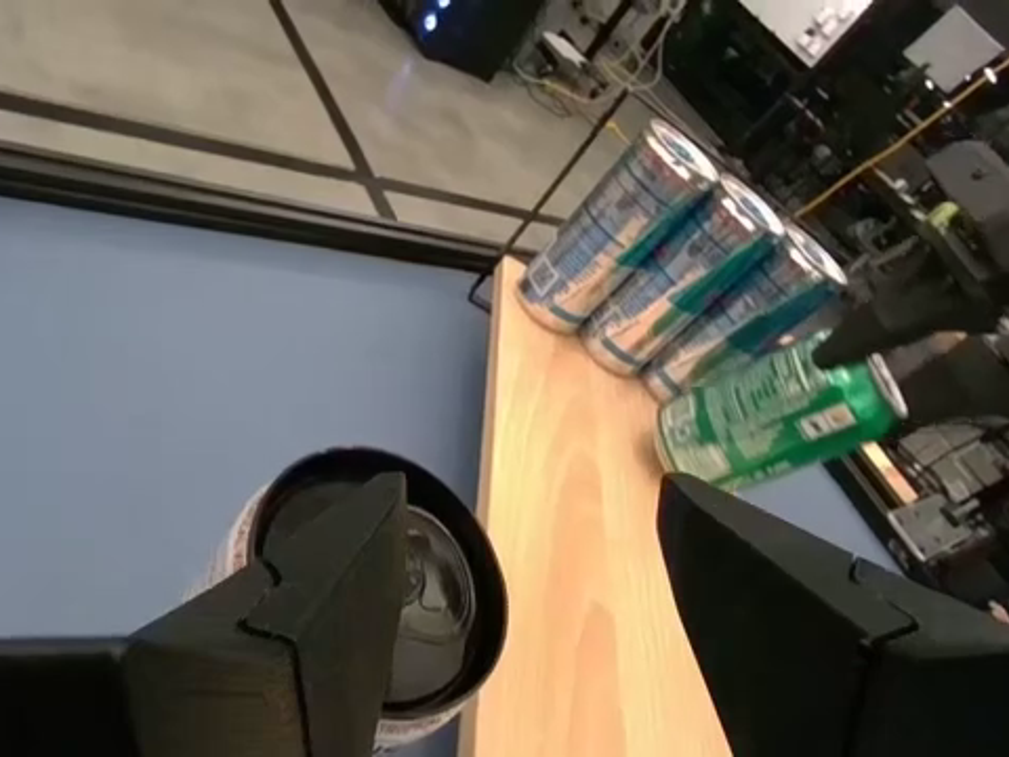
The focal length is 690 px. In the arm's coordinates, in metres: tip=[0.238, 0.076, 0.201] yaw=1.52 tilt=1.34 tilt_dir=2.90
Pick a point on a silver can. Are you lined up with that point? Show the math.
Silver can: at (442, 598)
Where the gripper would land if lowered straight down: (416, 604)
Gap right in the picture ≈ 0.006 m
Gap up in the picture ≈ 0.004 m
Picture right, in the arm's axes = (cos(yaw), sin(yaw)) = (cos(1.52), sin(1.52)) = (0.051, 0.999)
Picture up, in the arm's axes = (-sin(yaw), cos(yaw)) = (-0.999, 0.051)
Move = gap right × picture right + gap up × picture up = 0.006 × (0.051, 0.999) + 0.004 × (-0.999, 0.051) = (-0.004, 0.006) m
Goal = tip + move = (0.238, 0.076) + (-0.004, 0.006) = (0.234, 0.082) m
Length of the move = √((-0.004)² + 0.006²) = 0.007 m
Lined up (within 0.02 m)? 0.007 < 0.02, so yes
